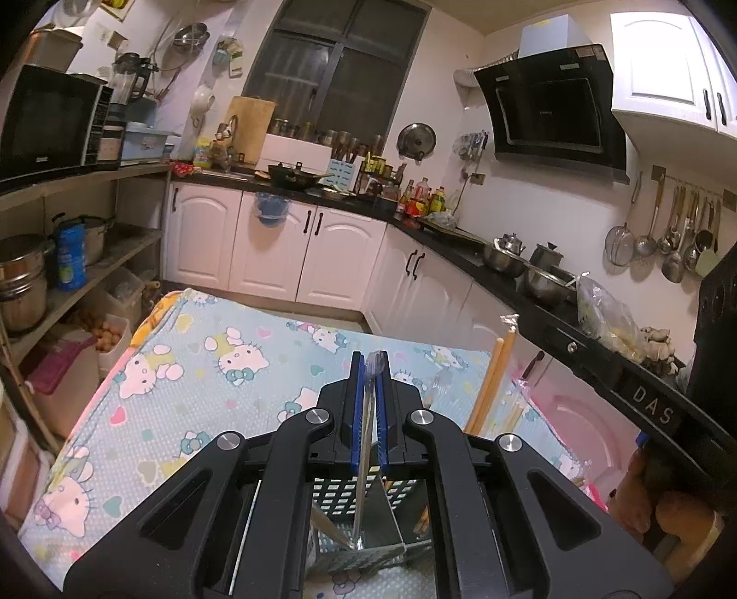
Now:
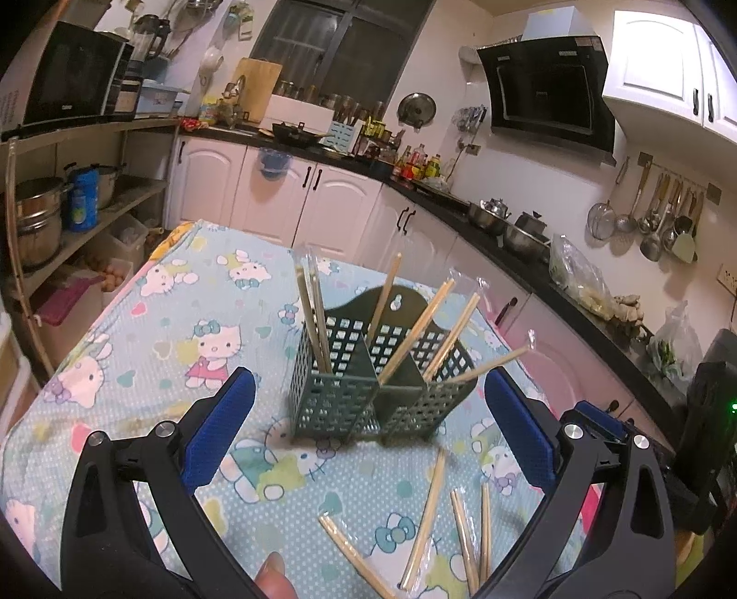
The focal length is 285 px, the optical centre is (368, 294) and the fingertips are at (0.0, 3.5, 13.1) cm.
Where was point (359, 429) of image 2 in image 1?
[381, 564]
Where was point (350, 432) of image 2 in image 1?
[371, 568]
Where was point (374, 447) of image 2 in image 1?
[398, 572]
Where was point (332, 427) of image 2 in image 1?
[349, 566]
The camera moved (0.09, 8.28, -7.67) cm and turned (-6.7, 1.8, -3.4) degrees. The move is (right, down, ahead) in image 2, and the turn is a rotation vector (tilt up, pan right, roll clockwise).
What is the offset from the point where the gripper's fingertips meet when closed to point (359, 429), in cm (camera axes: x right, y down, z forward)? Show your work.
Same point in image 1: (381, 564)
Lens distortion: too large to triangulate
Depth: about 27.4 cm
Right of the camera: about -0.8 cm
Down from the camera: about 14.2 cm
Offset = (right, down, depth) - fingertips = (-0.8, 14.2, 27.4) - (0.0, 3.5, 13.1) = (-0.8, 10.7, 14.3) cm
Between the fingers? no
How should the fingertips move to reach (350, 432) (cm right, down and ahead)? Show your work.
Same point in image 1: (371, 568)
Lens distortion: too large to triangulate
Depth: about 27.0 cm
Right of the camera: about -1.8 cm
Down from the camera: about 14.4 cm
Offset = (right, down, depth) - fingertips = (-1.8, 14.4, 27.0) - (0.0, 3.5, 13.1) = (-1.8, 10.9, 13.9) cm
Between the fingers? no
